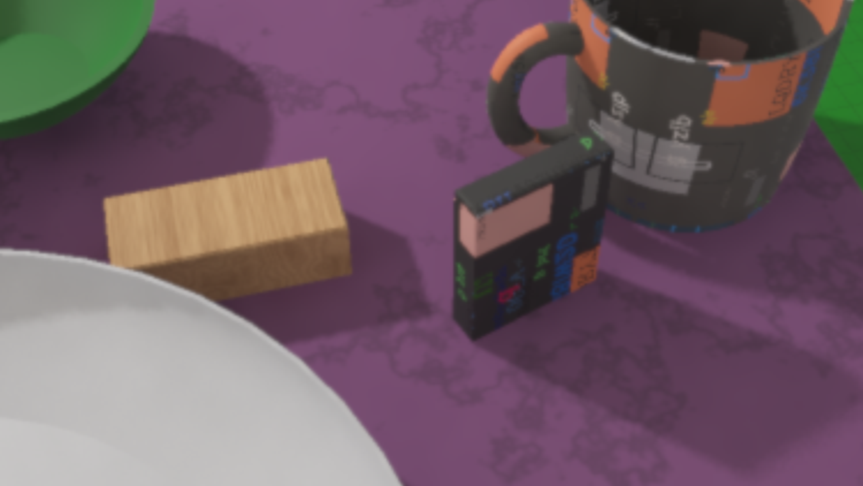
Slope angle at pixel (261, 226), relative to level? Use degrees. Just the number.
0
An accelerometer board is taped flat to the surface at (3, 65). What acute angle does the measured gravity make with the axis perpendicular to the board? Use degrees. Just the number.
0
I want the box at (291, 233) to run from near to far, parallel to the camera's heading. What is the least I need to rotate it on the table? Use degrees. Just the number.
76
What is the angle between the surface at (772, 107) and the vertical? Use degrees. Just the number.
1
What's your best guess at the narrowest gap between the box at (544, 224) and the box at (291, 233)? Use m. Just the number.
0.035
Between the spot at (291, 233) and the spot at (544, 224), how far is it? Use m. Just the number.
0.075
